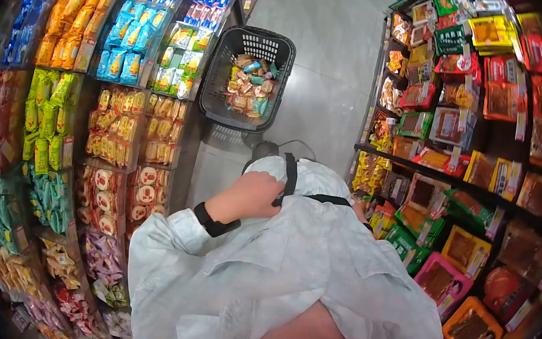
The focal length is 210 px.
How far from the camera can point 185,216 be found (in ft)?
1.175

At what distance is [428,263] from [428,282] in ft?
0.293

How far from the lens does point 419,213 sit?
815mm

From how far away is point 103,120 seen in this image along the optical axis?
0.548m

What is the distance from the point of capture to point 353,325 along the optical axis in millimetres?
153

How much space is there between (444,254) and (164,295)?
99.6 centimetres

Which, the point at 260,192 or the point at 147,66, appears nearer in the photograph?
the point at 260,192

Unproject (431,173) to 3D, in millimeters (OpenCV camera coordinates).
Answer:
(740, 18, 745)

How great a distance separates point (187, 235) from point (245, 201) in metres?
0.128

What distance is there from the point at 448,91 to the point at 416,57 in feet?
1.409

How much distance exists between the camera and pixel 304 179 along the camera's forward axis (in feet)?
1.712

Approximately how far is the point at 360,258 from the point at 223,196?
0.263 m

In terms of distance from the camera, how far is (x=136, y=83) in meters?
0.520

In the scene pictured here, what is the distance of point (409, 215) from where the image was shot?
2.853 feet

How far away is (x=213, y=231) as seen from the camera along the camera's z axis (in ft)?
1.212

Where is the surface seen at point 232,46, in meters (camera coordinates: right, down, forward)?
(-0.213, -0.678, 0.984)

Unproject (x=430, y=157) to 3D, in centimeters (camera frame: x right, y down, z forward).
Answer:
(79.9, -6.1, 80.4)

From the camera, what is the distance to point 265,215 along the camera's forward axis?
0.418 metres

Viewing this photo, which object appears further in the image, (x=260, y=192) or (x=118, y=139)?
(x=118, y=139)

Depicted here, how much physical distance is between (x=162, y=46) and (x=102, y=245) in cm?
84.8
